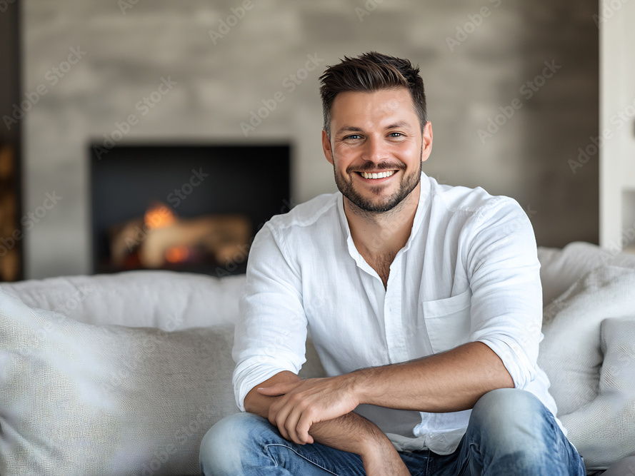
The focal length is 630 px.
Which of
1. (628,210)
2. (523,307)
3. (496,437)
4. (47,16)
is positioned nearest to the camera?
(496,437)

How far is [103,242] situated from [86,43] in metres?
1.26

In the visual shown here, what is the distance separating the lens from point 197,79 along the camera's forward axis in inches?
158

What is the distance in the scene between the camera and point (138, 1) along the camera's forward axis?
13.0ft

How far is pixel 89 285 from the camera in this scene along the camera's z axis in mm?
1702

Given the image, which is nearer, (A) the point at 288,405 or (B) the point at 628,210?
(A) the point at 288,405

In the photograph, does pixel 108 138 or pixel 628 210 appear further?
pixel 108 138

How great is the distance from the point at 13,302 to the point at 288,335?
56 centimetres

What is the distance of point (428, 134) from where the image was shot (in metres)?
1.52

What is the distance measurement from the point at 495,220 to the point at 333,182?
2.73 meters

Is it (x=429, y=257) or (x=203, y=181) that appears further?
(x=203, y=181)

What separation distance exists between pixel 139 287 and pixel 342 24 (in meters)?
2.81

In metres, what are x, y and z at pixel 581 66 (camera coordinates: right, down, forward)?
(1.71, -1.11, 4.08)

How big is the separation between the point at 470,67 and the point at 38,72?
2.70m

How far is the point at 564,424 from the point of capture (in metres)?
1.40

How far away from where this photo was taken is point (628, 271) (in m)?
1.58

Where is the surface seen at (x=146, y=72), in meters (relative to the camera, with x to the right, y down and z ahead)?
(-1.07, -1.04, 3.99)

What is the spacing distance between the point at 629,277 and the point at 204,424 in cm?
108

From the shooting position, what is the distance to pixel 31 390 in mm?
1245

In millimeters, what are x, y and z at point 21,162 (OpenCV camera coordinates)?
(-1850, -473, 3969)

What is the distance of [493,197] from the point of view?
4.58ft

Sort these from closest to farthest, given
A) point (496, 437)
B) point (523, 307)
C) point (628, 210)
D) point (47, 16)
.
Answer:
point (496, 437) → point (523, 307) → point (628, 210) → point (47, 16)

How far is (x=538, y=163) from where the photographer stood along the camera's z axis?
4.09 metres
